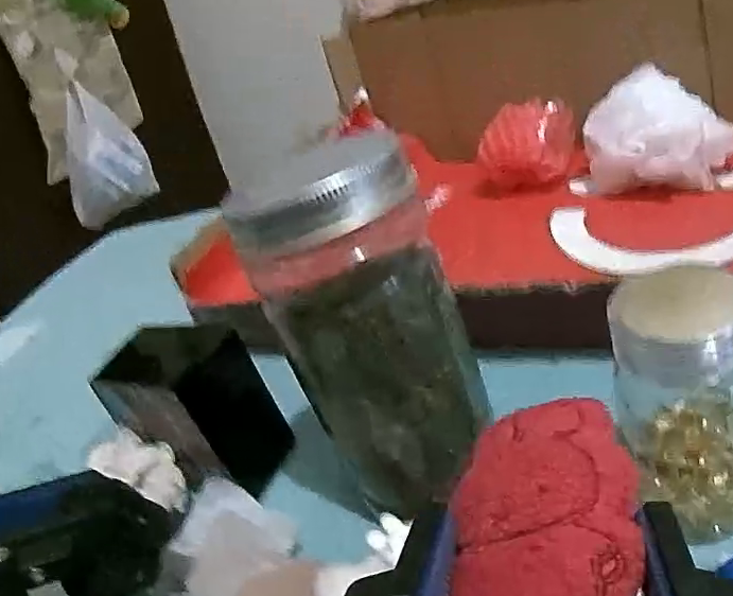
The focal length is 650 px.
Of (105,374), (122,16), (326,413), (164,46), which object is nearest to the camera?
(326,413)

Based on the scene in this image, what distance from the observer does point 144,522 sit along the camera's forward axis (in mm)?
197

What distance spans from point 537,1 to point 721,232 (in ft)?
0.749

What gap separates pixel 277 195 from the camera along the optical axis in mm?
171

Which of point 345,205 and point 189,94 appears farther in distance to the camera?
point 189,94

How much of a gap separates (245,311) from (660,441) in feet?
0.782

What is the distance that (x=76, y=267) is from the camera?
710 millimetres

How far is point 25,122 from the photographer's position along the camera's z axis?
1.313 meters

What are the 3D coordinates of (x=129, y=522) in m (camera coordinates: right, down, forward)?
(-0.080, 0.068, 0.193)

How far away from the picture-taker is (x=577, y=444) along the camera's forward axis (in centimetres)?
11.6

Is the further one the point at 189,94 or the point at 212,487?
the point at 189,94

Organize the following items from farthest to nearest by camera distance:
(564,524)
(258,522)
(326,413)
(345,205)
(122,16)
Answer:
(122,16), (258,522), (326,413), (345,205), (564,524)

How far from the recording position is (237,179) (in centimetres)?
188.8

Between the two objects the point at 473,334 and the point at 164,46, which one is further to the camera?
the point at 164,46

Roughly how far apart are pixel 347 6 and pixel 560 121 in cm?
110.1

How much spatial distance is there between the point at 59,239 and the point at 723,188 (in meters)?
1.413

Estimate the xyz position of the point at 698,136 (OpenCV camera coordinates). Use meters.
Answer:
(0.188, -0.099, 0.339)

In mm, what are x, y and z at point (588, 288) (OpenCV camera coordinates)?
(84, -4, 239)

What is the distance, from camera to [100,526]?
186 millimetres

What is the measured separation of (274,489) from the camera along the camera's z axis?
10.55 inches

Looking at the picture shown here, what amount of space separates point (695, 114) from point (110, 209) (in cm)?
133.3

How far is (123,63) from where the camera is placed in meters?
1.539

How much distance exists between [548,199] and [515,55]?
132 millimetres
